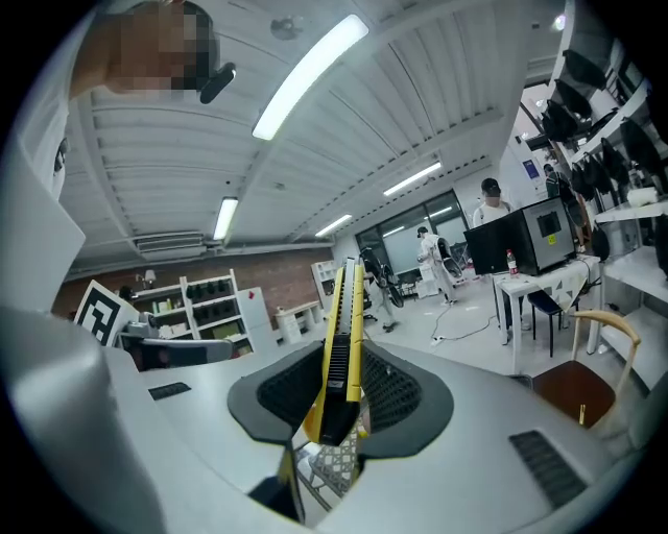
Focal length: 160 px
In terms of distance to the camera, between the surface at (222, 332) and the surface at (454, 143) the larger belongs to the surface at (222, 332).
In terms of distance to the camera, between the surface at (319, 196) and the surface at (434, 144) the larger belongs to the surface at (319, 196).
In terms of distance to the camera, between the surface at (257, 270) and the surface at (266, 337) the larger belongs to the surface at (257, 270).
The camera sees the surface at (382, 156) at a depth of 2.34m.
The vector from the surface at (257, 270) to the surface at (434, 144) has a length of 4.79m.
